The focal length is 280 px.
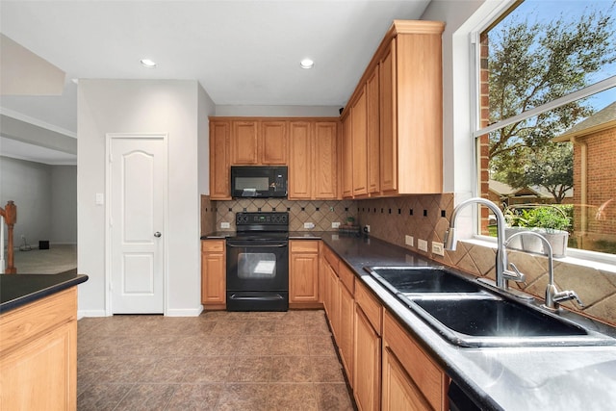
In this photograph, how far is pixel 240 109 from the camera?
392 centimetres

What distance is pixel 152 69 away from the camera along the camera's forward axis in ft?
9.54

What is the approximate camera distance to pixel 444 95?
1831 mm

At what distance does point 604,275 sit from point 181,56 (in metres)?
3.26

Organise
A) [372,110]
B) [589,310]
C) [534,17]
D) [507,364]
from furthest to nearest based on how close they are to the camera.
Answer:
[372,110] → [534,17] → [589,310] → [507,364]

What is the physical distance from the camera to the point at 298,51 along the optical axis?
8.48ft

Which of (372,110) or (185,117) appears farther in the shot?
(185,117)

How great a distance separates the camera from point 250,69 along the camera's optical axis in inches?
115

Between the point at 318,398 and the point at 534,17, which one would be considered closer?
the point at 534,17

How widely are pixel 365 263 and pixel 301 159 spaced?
2.21 m

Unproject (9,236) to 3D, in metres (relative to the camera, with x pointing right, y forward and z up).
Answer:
(-3.17, 2.95, -0.33)

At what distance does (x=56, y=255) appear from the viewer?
7.23 m

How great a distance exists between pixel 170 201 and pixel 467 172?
2.93 meters

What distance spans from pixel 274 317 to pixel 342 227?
1516 millimetres

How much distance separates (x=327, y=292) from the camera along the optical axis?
2832 millimetres

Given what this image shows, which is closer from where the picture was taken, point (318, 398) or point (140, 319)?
point (318, 398)

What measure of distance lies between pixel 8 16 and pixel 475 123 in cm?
345

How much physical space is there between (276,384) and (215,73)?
2981 mm

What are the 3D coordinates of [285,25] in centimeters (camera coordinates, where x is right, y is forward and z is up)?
(-18, 222, 143)

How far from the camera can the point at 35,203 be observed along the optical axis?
8.47 meters

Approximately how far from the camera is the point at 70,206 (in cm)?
913

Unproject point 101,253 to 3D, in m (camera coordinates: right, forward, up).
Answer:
(-2.33, 3.14, -0.54)

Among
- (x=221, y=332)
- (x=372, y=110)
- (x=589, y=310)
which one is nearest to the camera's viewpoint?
(x=589, y=310)
